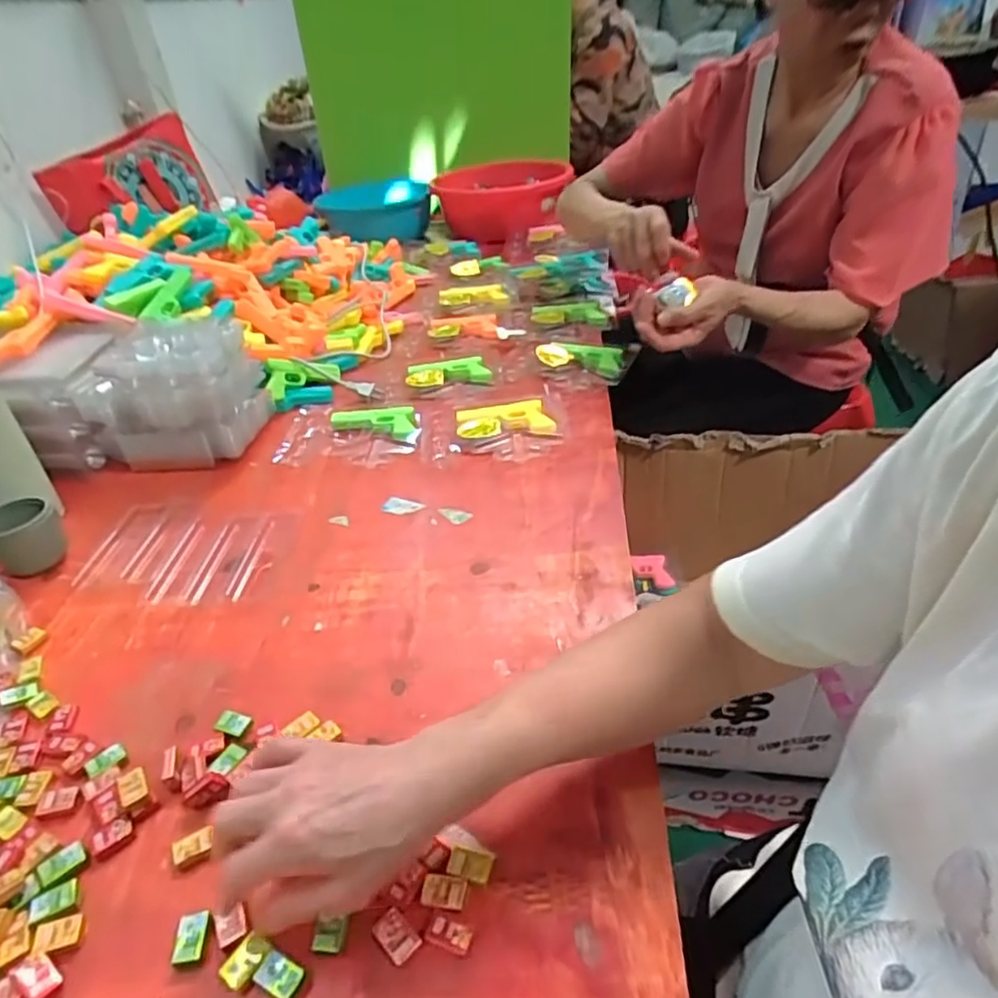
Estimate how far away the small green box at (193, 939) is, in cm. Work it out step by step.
Edge pixels: (196, 911), (184, 967)
True span ≈ 3.3 cm
Span in pixels = √((196 − 184)² + (967 − 911)²) = 57 px
Focal length ≈ 650 px
Distance from the camera = focal length × true span ÷ span in pixels = 650 × 3.3 ÷ 57 = 37.6 cm
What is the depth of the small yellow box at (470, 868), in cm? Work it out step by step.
Edge pixels: (449, 858), (492, 870)
True span ≈ 2.7 cm
Span in pixels = √((492 − 449)² + (870 − 858)²) = 45 px
Distance from the camera = focal length × true span ÷ span in pixels = 650 × 2.7 ÷ 45 = 39.0 cm
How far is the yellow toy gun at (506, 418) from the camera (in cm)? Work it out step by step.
Edge pixels: (456, 426), (556, 422)
True span ≈ 12.5 cm
Span in pixels = √((556 − 456)² + (426 − 422)²) = 100 px
Distance from the camera = focal length × true span ÷ span in pixels = 650 × 12.5 ÷ 100 = 81.2 cm
